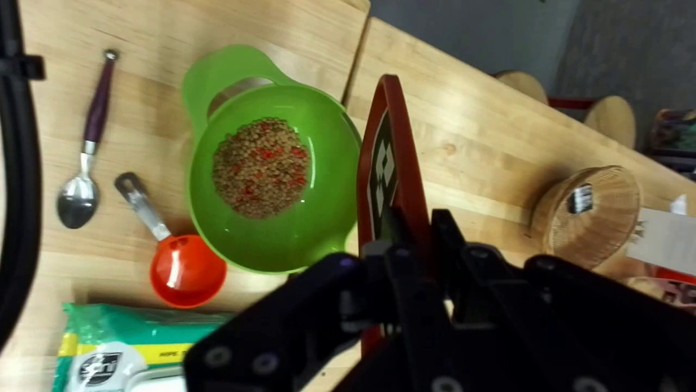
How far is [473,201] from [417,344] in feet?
1.898

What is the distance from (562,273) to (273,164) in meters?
0.368

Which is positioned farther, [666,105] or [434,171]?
[666,105]

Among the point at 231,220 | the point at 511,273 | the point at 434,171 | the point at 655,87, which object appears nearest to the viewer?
the point at 511,273

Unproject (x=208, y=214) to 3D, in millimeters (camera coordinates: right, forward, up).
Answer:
(-138, 392, -18)

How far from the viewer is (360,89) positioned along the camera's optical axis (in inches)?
19.56

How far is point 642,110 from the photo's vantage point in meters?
2.445

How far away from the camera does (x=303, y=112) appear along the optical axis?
429 mm

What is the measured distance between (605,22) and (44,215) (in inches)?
101.64

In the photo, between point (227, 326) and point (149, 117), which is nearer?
point (227, 326)

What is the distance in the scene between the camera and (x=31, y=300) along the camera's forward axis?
37.6cm

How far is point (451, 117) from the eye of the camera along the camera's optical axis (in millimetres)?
574

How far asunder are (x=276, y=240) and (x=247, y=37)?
22.2cm

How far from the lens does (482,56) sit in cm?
178.8

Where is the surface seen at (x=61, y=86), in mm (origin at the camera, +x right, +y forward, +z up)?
(-256, 355, 97)

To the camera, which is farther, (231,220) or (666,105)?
(666,105)

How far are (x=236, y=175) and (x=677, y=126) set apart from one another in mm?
2930

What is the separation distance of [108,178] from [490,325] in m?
0.394

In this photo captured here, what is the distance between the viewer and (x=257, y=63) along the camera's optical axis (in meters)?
0.353

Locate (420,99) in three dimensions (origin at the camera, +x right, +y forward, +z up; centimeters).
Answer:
(9.8, 54.2, 13.1)

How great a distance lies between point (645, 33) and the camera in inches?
90.88

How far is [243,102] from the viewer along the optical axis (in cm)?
37.3

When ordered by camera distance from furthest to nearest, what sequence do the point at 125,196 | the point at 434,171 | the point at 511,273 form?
the point at 434,171 → the point at 125,196 → the point at 511,273
